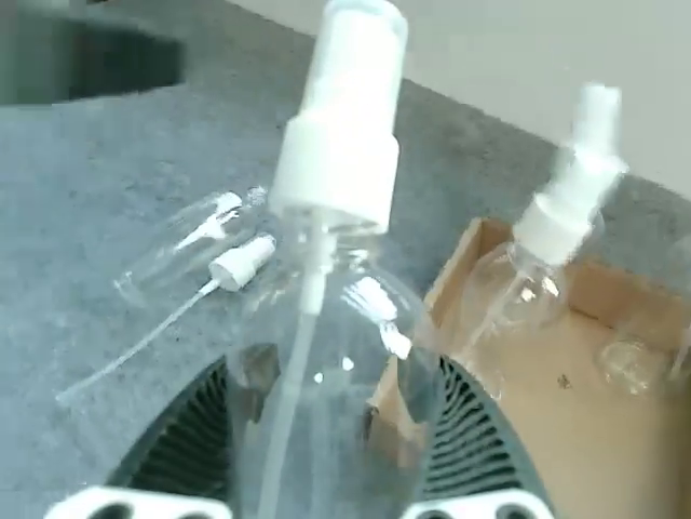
<question>In this picture, how far from the camera is point (71,483)? Use mm.</question>
<answer>Approx. 217mm</answer>
<question>How much depth separates point (351,34) from point (519,114)? Use mm.</question>
<answer>Approx. 372mm</answer>
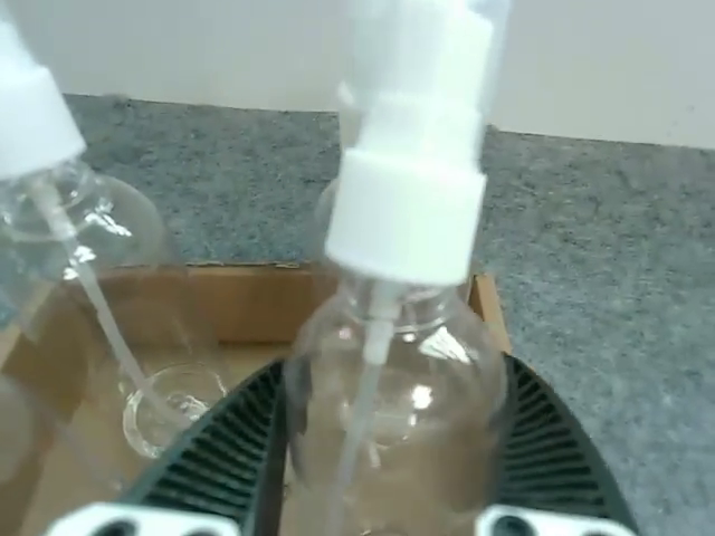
<question>In this picture, how far from the camera is point (560,300)? Use mm.</question>
<answer>Approx. 218mm</answer>
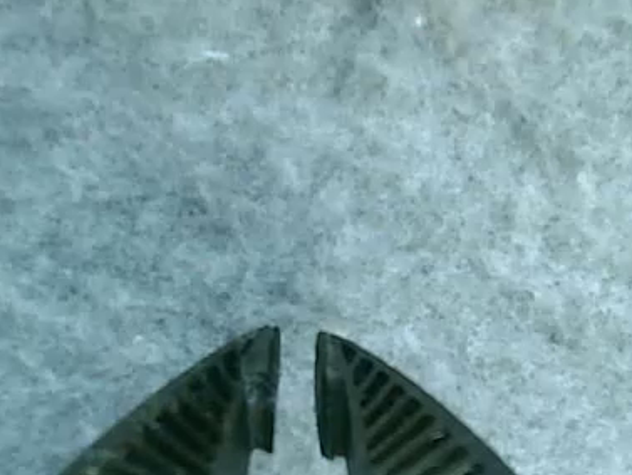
<question>In this picture, how far from the camera is point (371,56)? Use mm.</question>
<answer>Approx. 134mm</answer>
